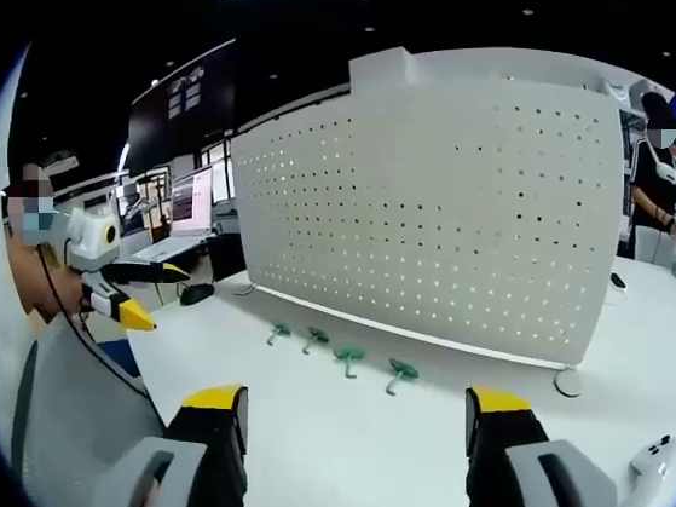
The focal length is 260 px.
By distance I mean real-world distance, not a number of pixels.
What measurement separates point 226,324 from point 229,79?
2.276 ft

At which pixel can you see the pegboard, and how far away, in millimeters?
[458, 203], 287 millimeters

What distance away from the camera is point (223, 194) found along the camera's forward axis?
467.2cm

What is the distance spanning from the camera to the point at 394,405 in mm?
254

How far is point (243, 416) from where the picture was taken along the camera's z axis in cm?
8.6

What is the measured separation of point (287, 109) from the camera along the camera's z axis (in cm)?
379.5

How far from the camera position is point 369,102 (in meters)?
0.315

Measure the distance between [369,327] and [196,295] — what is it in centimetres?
44.4

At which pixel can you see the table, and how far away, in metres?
(350, 482), 0.164 metres

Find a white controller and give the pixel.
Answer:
[646,457]

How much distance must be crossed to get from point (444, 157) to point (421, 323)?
242 mm

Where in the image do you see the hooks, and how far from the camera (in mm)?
(344, 355), 349 mm

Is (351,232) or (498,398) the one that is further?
(351,232)

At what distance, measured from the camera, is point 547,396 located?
7.95 inches

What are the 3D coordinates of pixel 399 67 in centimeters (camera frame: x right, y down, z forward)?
(65.4, -213.3, 227.8)

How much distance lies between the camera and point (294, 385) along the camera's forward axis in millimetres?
303

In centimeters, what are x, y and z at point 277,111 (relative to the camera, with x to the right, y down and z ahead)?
(-107.6, -247.8, 389.6)

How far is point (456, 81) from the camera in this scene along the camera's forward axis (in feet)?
0.777

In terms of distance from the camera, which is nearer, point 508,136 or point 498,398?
point 498,398

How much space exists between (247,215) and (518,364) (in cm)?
60.3

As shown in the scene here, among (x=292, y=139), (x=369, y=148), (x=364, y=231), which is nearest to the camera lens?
(x=369, y=148)
